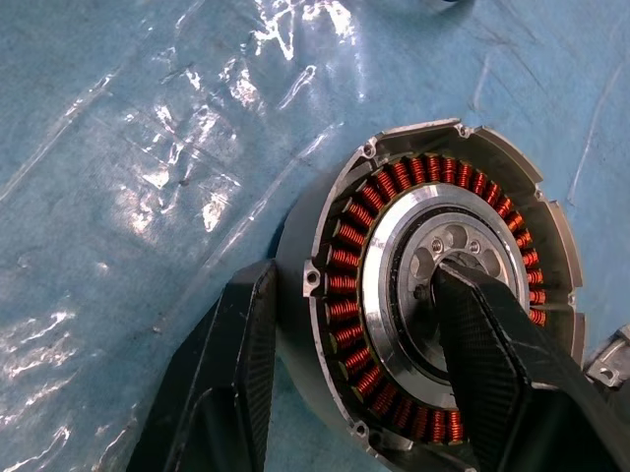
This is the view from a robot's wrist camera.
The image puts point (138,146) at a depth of 10 centimetres.
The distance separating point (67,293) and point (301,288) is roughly 5 centimetres.
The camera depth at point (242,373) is 6 centimetres.
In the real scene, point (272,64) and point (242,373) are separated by 9 centimetres, point to point.
